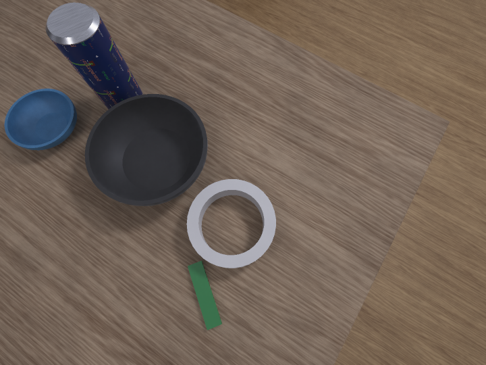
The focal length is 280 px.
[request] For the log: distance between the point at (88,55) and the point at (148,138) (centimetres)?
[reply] 12.0
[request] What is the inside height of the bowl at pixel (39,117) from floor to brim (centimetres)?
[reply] 2.3
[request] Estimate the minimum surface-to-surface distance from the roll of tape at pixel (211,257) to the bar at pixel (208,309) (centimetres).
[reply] 0.4
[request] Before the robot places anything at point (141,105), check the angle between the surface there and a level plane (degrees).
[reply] 76
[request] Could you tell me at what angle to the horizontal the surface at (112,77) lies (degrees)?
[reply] 90
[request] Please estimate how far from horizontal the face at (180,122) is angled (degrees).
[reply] 48
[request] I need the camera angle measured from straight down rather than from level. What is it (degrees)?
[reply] 18
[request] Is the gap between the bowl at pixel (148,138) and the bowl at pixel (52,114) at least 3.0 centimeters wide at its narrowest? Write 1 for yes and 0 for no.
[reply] 1
